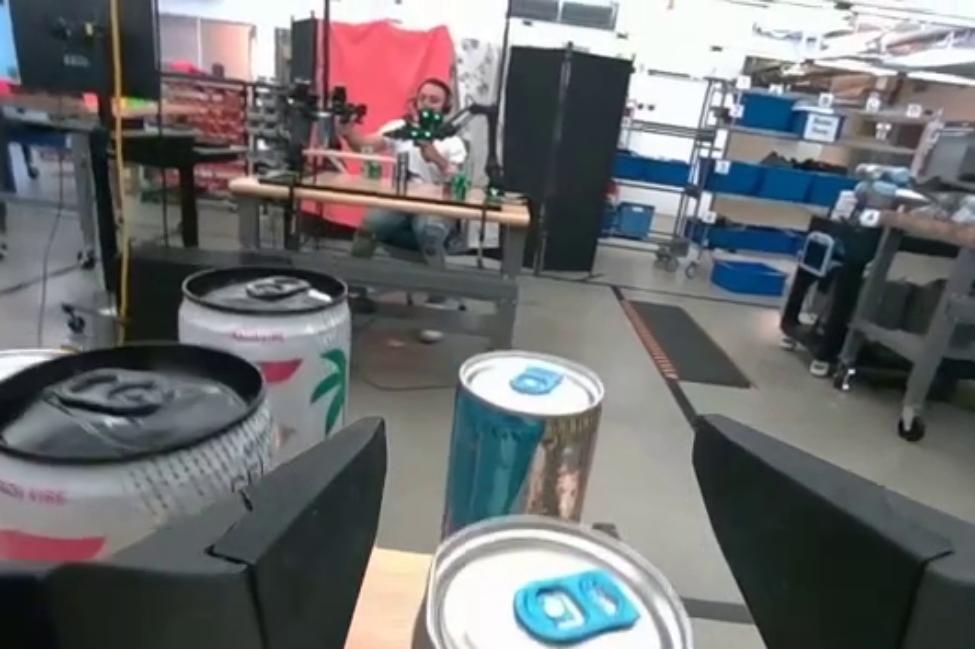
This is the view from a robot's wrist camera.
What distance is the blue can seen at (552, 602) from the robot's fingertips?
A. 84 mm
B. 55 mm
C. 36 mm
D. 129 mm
C

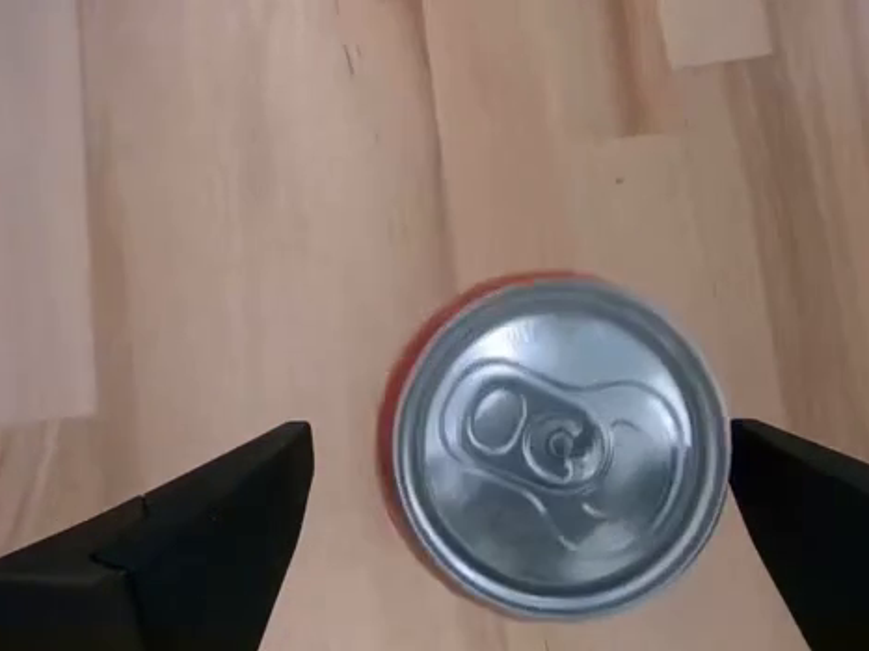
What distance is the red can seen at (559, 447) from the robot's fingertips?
10 mm

